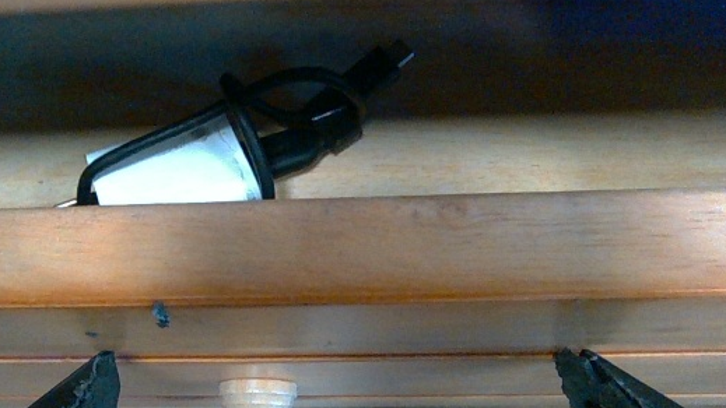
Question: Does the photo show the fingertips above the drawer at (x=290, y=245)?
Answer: No.

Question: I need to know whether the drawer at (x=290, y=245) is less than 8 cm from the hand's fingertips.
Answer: Yes.

